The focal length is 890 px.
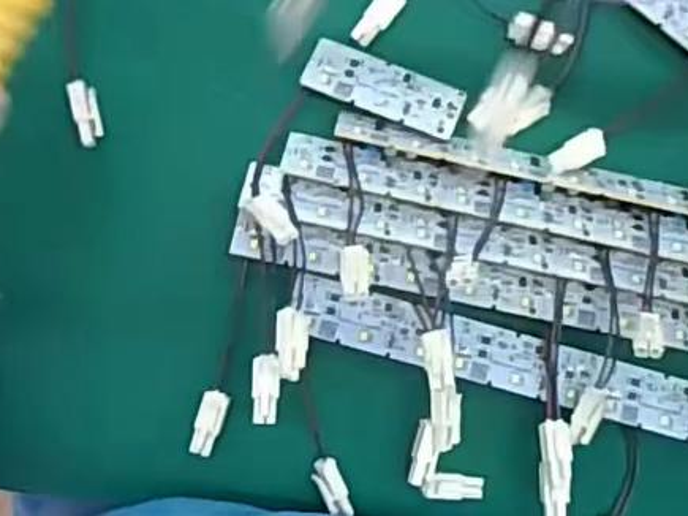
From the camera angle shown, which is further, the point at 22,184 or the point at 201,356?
the point at 201,356

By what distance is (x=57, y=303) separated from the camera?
14.29 inches

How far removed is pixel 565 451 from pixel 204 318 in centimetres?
16.1

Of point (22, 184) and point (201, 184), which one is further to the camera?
point (201, 184)

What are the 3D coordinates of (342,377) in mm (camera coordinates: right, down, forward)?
(-1, 49, 365)

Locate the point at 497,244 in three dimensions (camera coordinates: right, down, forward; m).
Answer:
(0.062, -0.005, 0.359)

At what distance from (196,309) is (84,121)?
0.301ft

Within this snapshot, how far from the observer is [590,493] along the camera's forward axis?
0.375 metres

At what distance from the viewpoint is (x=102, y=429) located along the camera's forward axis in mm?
372

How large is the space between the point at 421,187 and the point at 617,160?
0.288 ft

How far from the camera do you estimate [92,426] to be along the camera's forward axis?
0.370m

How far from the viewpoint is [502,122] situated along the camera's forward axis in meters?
0.366

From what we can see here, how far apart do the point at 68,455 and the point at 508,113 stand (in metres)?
0.228

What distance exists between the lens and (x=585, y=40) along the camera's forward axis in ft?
1.208

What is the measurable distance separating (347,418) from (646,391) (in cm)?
12.5

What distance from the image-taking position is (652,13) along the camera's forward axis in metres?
0.359

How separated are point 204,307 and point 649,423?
7.63 inches

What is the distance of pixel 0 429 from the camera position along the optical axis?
35.1cm

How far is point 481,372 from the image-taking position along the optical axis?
0.365 metres

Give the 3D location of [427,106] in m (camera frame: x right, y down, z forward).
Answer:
(0.034, -0.061, 0.358)
